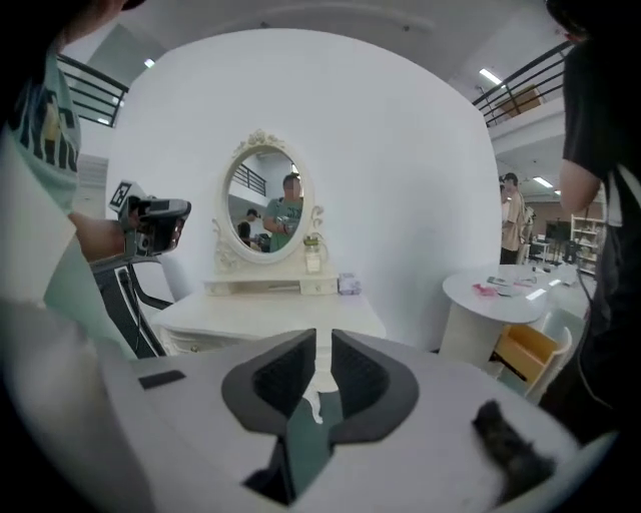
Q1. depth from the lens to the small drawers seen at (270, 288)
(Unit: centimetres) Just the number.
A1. 77.5

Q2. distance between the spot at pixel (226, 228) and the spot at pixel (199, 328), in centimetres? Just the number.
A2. 54.3

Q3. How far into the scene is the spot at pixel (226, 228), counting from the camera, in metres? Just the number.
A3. 0.768

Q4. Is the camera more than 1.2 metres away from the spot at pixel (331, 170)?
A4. no

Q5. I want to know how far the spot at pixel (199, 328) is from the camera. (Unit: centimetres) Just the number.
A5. 43.6

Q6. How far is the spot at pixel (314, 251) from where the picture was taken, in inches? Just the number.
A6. 28.6

